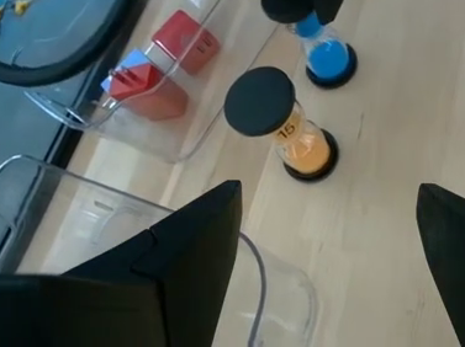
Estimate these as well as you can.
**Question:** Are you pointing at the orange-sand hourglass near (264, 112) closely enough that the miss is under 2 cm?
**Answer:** no

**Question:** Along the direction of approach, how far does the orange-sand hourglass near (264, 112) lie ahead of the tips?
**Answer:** 13.2 cm

